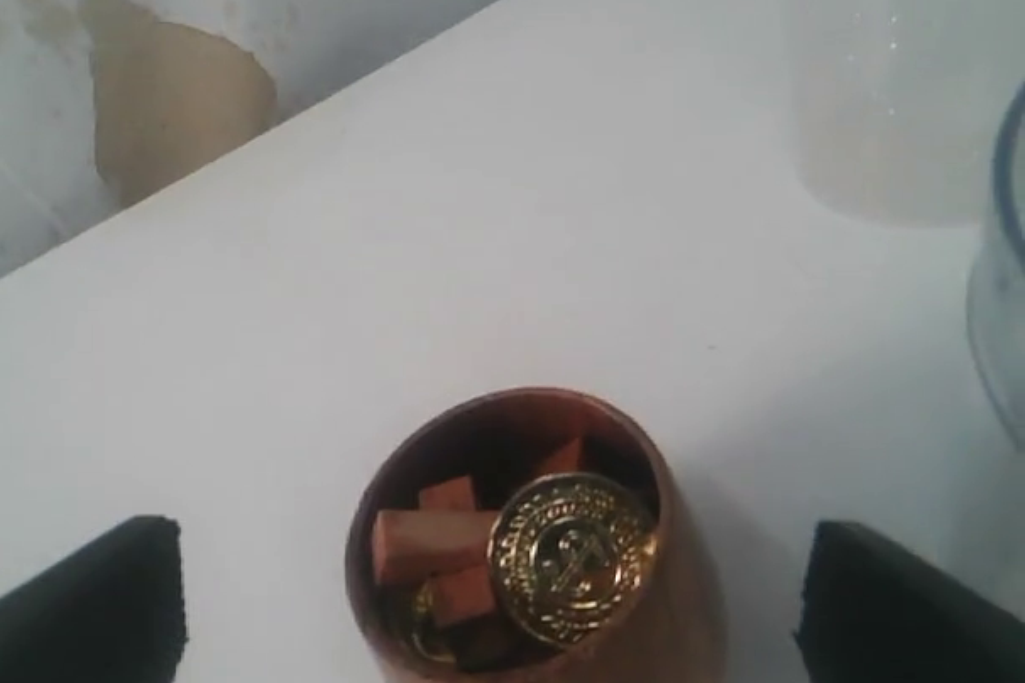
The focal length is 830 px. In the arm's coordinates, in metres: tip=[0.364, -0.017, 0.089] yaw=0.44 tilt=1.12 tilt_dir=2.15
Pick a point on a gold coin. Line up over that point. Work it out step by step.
Gold coin: at (572, 557)
Where the gripper would land: (538, 642)
Gap right in the picture ≈ 0.006 m
Gap up in the picture ≈ 0.018 m
Picture right, in the arm's axes = (cos(yaw), sin(yaw)) = (cos(0.44), sin(0.44)) = (0.905, 0.426)
Picture up, in the arm's axes = (-sin(yaw), cos(yaw)) = (-0.426, 0.905)
Move = gap right · picture right + gap up · picture up = 0.006 · (0.905, 0.426) + 0.018 · (-0.426, 0.905) = (-0.002, 0.019) m
Target = tip + move = (0.364, -0.017) + (-0.002, 0.019) = (0.362, 0.002) m
Length of the move = √((-0.002)² + 0.019²) = 0.019 m
Lined up before moving (within 0.02 m)? 0.019 < 0.02, so yes
